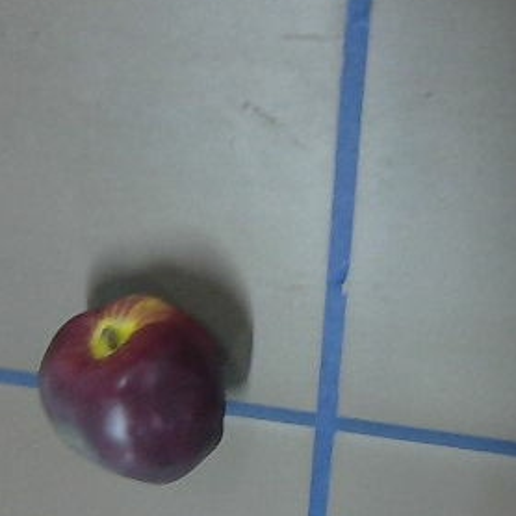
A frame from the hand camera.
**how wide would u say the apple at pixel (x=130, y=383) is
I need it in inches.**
Roughly 3 inches.

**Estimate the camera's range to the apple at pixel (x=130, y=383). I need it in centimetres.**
Roughly 36 centimetres.

